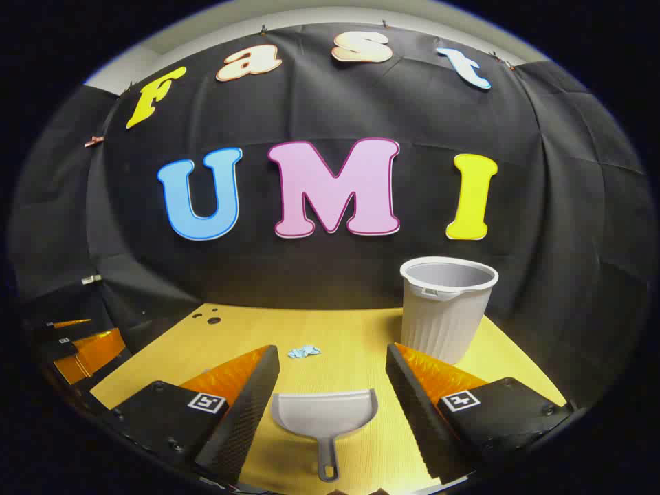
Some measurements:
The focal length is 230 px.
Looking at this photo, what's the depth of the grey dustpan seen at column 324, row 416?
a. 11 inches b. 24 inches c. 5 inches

a.

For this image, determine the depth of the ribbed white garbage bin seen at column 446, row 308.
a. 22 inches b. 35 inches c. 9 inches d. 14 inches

d.

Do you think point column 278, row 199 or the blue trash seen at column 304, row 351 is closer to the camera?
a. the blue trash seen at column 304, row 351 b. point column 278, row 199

a.

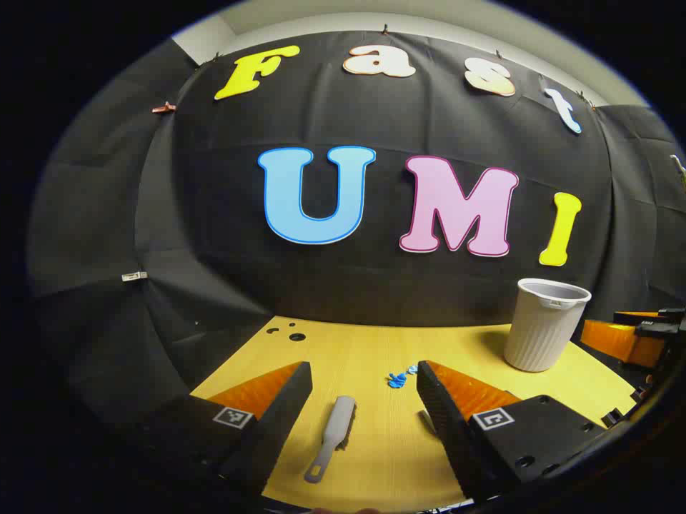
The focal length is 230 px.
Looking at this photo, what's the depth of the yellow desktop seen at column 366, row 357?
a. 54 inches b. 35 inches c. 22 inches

c.

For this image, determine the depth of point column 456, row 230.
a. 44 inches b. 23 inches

b.

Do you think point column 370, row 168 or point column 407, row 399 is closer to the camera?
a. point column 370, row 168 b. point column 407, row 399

b.

